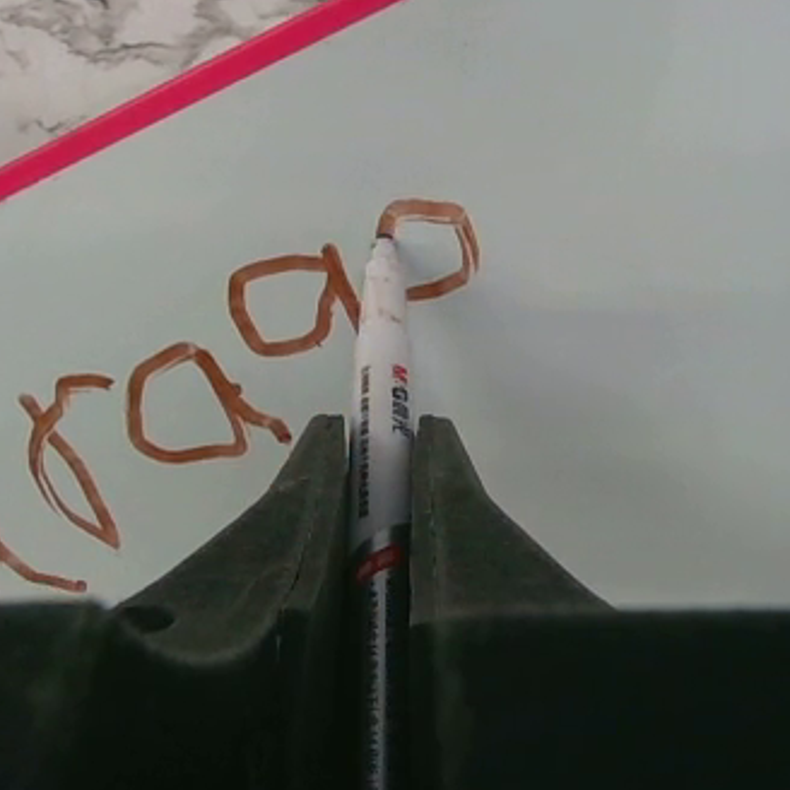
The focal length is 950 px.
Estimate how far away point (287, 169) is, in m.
0.18
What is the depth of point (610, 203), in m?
0.17
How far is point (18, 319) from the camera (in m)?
0.19
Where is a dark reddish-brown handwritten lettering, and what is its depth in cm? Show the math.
Pixel: (244, 417)
Opposite edges: (136, 366), (233, 457)
Size in pixels = √((233 − 136)² + (457 − 366)²) = 133 px
True size ≈ 2.8 cm
Depth = focal length × true size ÷ size in pixels = 950 × 2.8 ÷ 133 = 20.0 cm
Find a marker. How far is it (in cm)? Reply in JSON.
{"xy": [384, 413], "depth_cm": 13.6}
